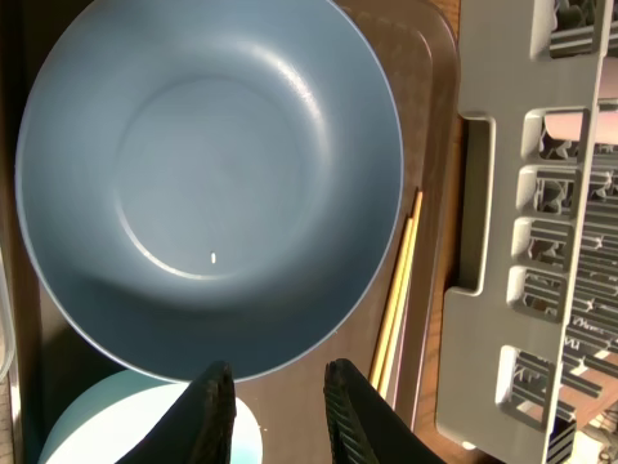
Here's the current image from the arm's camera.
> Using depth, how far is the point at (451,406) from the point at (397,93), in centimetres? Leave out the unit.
29.8
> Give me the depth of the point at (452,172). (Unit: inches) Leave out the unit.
14.4
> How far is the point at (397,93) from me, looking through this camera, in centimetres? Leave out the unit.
31.0
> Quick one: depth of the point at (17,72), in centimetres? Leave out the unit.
17.8
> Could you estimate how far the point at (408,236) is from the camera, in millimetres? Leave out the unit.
339
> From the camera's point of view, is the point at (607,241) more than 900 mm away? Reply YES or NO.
NO
